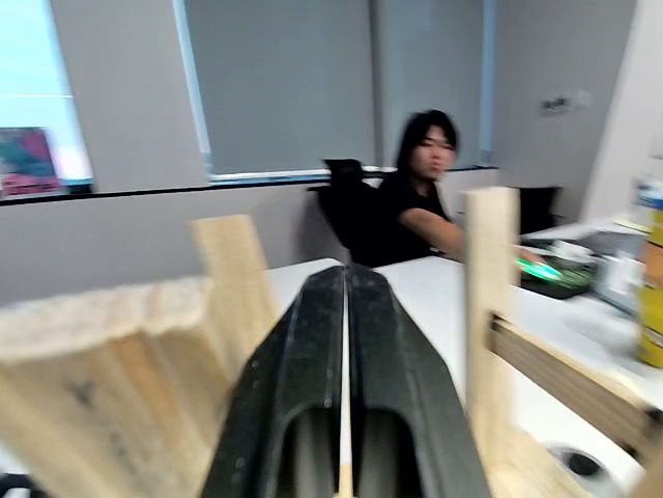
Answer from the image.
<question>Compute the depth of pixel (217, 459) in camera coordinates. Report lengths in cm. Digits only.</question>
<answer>5.2</answer>
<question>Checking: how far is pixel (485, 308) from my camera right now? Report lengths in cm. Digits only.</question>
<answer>20.1</answer>
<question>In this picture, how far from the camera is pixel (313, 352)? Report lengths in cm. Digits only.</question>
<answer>6.0</answer>
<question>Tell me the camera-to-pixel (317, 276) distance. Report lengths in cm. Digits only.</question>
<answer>8.2</answer>
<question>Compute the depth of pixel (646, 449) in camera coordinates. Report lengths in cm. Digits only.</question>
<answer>12.0</answer>
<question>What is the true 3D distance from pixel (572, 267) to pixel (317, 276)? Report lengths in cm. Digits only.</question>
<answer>87.7</answer>
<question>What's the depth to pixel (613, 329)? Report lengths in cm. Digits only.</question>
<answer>48.6</answer>
